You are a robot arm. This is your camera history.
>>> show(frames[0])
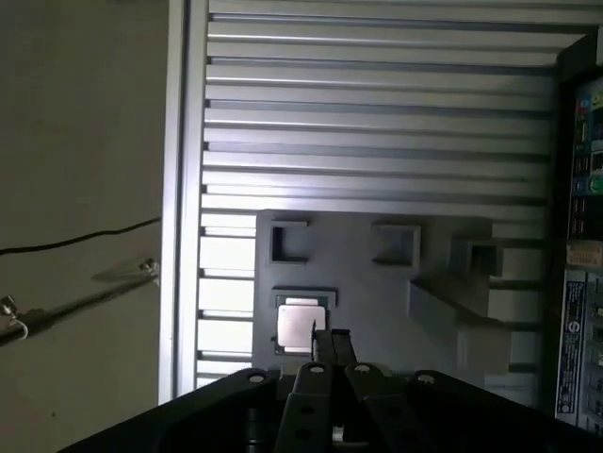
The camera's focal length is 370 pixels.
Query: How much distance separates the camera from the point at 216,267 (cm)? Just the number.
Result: 35.3
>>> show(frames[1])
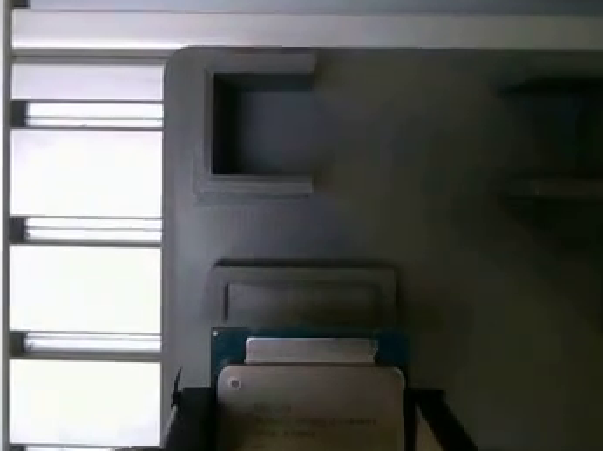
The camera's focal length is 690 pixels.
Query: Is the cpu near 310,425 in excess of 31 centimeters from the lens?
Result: Nope
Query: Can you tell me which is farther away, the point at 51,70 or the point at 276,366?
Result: point at 51,70
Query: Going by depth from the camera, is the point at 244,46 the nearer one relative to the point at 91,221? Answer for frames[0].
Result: Yep
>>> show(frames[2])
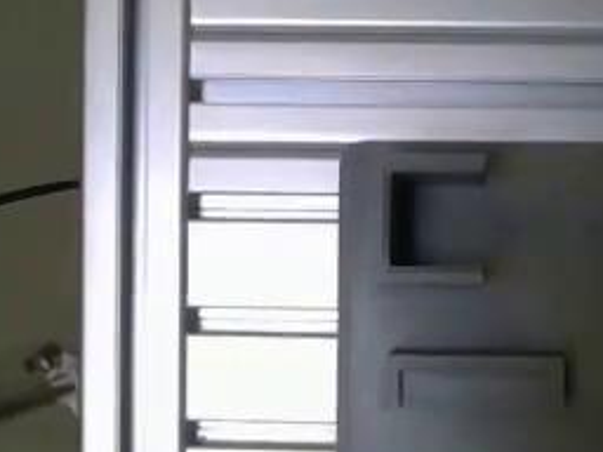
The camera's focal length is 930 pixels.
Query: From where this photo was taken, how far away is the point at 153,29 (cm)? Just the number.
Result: 33.5
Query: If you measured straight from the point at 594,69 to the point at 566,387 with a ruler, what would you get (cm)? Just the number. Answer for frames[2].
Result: 10.8
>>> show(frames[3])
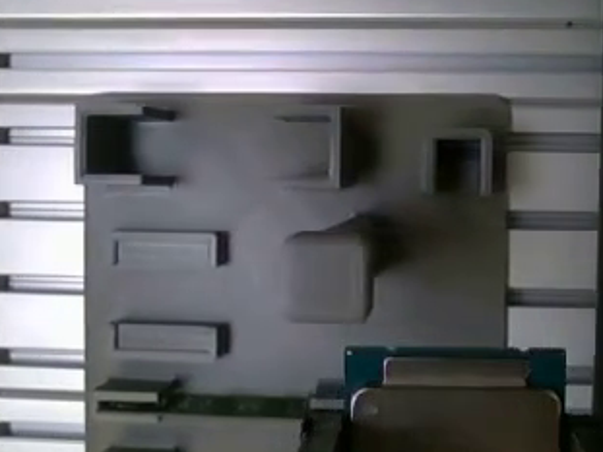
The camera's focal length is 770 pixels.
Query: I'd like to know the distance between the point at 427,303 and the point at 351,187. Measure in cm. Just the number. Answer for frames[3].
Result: 7.0
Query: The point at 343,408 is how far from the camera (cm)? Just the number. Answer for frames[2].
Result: 31.2
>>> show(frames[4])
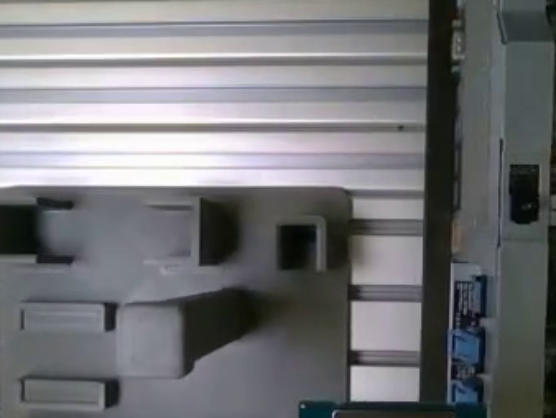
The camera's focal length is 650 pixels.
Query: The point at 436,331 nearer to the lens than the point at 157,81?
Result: Yep
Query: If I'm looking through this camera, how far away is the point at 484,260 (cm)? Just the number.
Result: 23.8
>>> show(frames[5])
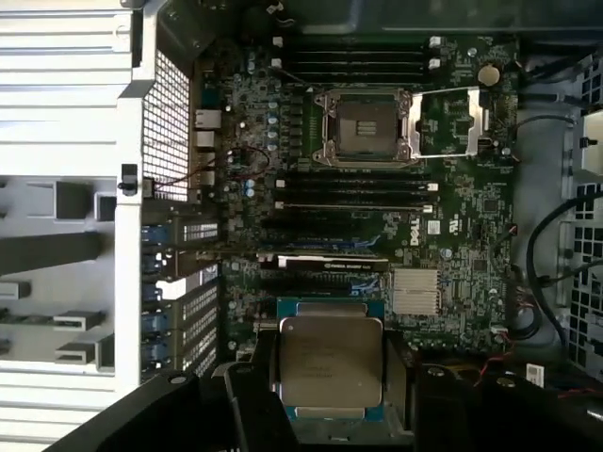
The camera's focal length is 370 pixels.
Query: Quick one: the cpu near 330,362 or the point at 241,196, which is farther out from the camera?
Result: point at 241,196
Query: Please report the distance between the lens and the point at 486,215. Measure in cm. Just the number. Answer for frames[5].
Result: 36.2
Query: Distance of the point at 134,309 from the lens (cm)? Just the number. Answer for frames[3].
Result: 41.1
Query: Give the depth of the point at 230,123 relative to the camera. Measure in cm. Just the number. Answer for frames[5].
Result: 37.1
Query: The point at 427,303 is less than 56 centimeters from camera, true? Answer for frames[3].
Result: Yep
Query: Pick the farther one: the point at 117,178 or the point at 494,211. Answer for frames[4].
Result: point at 117,178
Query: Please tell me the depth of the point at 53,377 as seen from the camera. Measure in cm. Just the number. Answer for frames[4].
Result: 40.5
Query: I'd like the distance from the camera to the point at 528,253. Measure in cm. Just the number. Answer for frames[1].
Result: 23.1
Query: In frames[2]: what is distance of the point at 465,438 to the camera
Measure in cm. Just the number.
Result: 30.4
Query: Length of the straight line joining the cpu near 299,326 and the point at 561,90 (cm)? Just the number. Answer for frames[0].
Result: 30.9
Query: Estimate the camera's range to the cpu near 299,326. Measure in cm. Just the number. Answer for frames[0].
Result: 33.1
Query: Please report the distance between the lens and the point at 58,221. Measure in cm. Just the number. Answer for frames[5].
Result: 40.5
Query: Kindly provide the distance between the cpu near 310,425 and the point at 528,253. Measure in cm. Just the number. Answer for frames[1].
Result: 11.0
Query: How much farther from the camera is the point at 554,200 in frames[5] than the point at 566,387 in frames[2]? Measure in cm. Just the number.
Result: 6.8
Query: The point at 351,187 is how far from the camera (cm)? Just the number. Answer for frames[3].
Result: 38.7
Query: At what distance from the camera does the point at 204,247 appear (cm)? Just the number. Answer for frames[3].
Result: 39.3
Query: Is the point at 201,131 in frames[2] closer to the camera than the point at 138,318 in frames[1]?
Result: Nope
